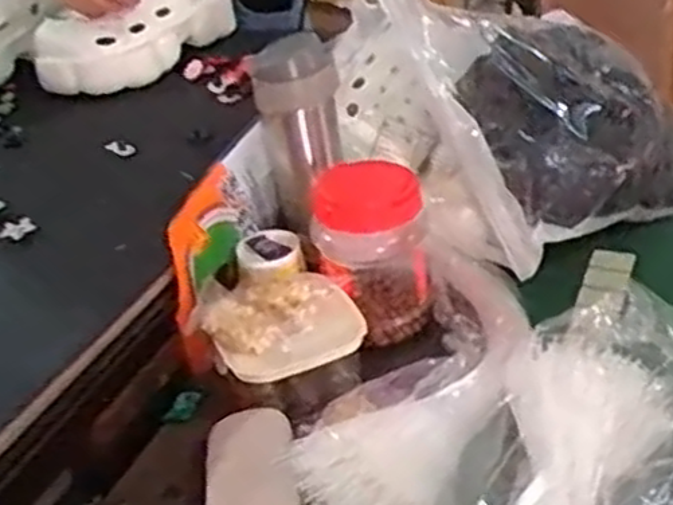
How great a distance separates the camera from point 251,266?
2.550 ft

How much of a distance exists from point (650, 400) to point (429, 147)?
32.9 centimetres

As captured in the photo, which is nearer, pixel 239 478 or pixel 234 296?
pixel 239 478

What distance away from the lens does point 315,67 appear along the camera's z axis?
2.493 feet

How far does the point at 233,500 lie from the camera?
0.597 metres

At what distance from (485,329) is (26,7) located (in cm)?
66.0

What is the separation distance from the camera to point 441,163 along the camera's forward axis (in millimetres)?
865

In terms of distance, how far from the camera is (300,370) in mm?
693

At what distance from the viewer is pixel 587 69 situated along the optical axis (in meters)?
0.816

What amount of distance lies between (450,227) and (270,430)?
0.285 m

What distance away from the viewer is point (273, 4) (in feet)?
4.081

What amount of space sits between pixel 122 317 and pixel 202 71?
1.522 feet

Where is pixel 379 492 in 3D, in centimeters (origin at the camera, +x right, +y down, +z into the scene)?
(2.8, 15.6, 60.1)

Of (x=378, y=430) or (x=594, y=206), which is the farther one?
(x=594, y=206)

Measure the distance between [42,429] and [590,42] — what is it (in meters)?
0.576

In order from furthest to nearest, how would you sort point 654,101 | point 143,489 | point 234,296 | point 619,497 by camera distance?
point 654,101
point 234,296
point 143,489
point 619,497

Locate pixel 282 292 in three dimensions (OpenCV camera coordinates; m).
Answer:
(-0.042, 0.031, 0.728)

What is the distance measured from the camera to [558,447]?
0.607 m

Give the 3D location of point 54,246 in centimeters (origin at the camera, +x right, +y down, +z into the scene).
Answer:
(-23.4, -0.5, 77.8)

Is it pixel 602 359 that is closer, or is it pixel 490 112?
pixel 602 359

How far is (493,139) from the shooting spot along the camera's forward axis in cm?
79.8

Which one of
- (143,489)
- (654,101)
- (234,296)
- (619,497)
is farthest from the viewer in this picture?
(654,101)

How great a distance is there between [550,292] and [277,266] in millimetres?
240
